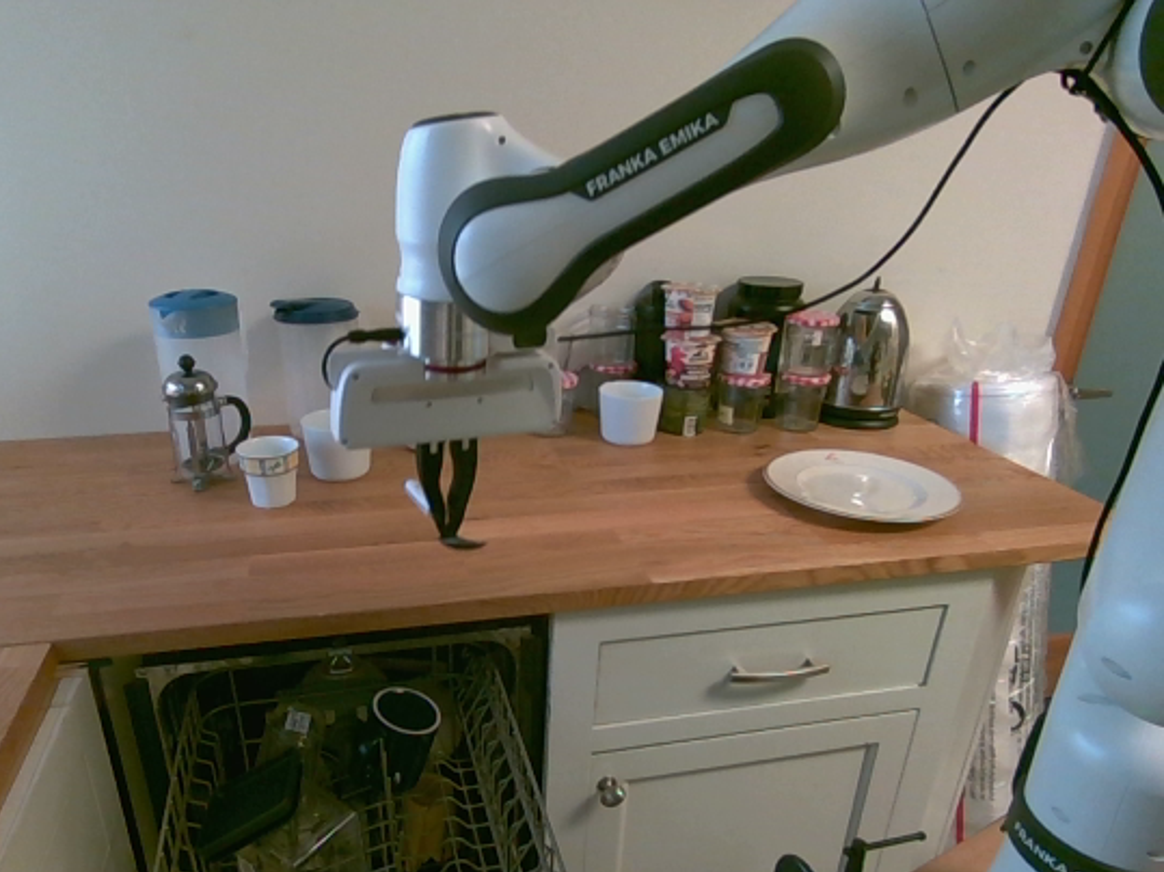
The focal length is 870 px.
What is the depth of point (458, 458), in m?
0.78
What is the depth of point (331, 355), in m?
0.71
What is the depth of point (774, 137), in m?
0.50
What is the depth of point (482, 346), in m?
0.71
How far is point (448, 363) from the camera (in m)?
0.72
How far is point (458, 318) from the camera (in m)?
0.69
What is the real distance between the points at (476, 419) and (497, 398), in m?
0.03
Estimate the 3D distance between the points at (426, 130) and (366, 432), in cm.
24.1
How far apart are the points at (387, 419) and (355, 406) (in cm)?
3.1
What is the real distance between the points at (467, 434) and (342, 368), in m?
0.13
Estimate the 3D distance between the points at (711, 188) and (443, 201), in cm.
21.4
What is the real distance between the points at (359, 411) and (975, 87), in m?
0.47
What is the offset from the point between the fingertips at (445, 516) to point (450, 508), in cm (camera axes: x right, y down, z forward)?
0.4, -0.8, -0.7
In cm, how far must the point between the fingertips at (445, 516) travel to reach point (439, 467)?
6.0
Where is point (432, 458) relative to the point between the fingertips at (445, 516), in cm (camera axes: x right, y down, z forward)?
-1.0, -5.2, -4.6
